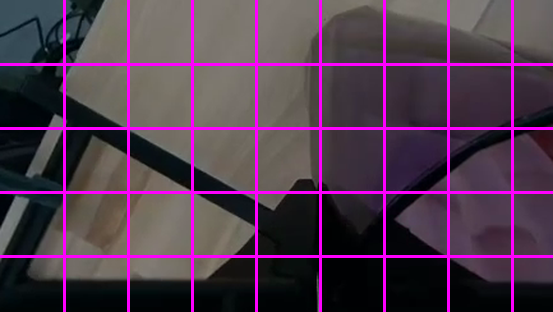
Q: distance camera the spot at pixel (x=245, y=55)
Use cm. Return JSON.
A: {"value_cm": 23.5}
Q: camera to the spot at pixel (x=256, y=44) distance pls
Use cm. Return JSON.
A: {"value_cm": 23.4}
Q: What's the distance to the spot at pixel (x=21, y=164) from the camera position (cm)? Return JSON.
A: {"value_cm": 38.3}
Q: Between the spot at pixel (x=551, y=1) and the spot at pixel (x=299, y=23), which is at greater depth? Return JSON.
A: {"value": "spot at pixel (x=551, y=1)"}
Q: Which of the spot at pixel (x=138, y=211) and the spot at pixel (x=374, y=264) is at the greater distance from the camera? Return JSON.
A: {"value": "spot at pixel (x=138, y=211)"}
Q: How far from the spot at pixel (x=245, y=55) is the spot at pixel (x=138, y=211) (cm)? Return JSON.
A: {"value_cm": 23.0}
